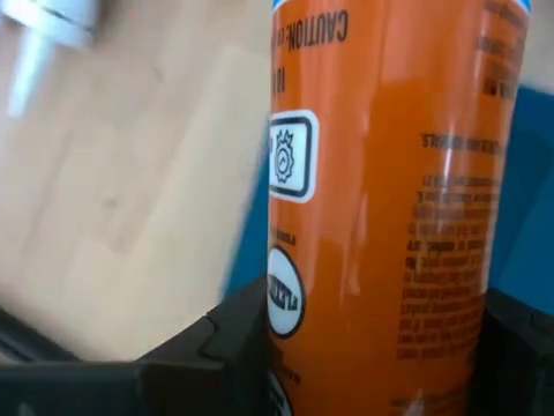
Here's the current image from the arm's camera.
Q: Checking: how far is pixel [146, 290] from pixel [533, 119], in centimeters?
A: 32.4
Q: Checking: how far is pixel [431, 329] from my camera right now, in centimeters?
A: 5.8
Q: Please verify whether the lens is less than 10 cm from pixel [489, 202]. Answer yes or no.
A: Yes.
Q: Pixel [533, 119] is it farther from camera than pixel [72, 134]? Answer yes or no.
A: No.
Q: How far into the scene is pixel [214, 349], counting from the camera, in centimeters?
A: 6.2
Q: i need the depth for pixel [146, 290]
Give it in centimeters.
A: 33.2
